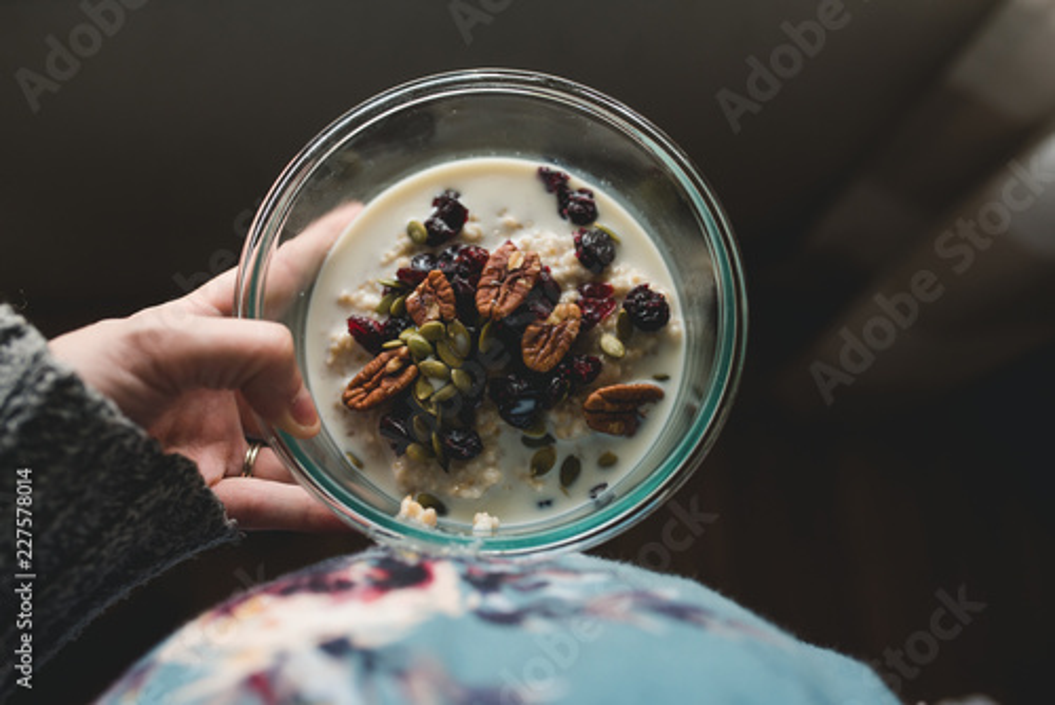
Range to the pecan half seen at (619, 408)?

42.1 centimetres

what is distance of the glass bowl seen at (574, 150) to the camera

44.9 centimetres

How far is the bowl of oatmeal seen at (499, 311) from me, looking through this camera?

41.4 centimetres

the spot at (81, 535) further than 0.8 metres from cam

no

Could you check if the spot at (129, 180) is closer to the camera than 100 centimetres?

yes

